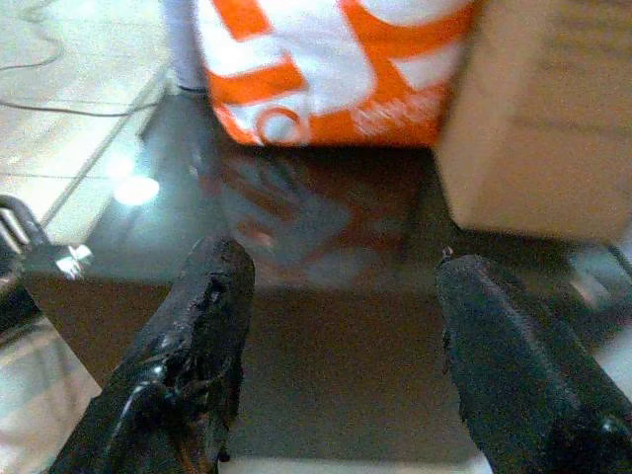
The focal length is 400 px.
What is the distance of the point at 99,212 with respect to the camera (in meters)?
0.401

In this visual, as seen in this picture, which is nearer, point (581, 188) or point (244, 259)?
point (244, 259)

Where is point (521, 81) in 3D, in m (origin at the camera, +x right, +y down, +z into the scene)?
(0.150, -0.111, 0.293)

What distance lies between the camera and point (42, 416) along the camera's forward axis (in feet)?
2.467

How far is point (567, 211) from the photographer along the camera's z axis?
370 millimetres

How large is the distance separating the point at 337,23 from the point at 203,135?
218 millimetres

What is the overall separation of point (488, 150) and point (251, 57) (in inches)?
9.68

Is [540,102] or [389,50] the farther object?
[389,50]

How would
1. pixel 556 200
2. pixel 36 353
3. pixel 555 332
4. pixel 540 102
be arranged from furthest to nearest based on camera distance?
pixel 36 353 → pixel 556 200 → pixel 540 102 → pixel 555 332

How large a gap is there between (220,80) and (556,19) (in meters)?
0.316

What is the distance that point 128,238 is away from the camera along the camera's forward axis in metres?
0.377

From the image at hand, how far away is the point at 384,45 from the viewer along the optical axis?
1.256 ft

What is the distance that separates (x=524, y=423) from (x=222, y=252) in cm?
6.4

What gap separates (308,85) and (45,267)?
297 mm

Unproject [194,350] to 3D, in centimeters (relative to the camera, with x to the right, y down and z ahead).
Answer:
(-1.9, 1.8, 6.2)

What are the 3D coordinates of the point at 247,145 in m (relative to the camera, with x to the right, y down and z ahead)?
(-0.085, -0.105, 0.484)

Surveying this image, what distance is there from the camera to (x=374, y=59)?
392 mm

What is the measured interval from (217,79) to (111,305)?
25.9 cm

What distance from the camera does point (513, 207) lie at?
1.222 ft

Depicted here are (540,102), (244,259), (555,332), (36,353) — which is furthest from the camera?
(36,353)

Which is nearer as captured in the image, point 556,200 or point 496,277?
point 496,277

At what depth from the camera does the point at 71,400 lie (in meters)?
0.769

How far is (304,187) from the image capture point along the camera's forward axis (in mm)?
432
